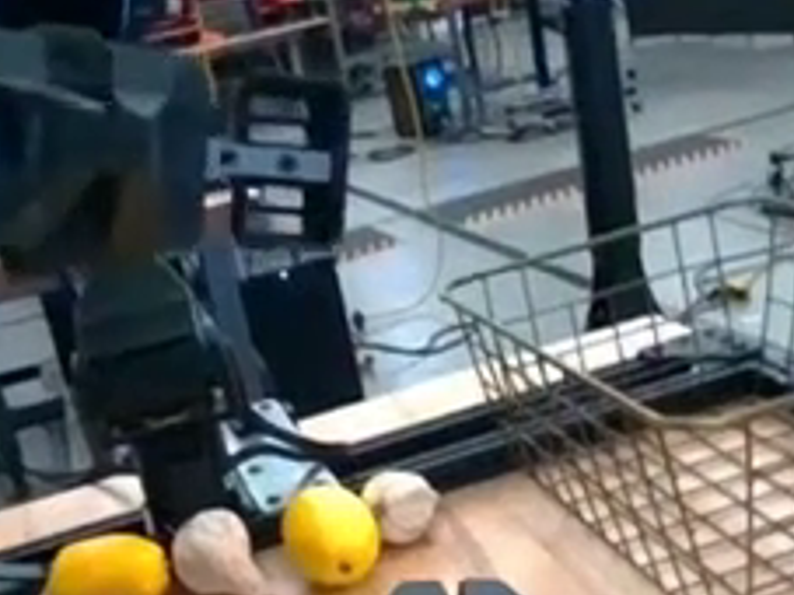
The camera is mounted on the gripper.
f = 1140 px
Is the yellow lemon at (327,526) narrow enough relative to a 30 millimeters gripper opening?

No.

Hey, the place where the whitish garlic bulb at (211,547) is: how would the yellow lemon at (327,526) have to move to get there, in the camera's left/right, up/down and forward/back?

64 millimeters left, then 13 millimeters down, then 21 millimeters forward.

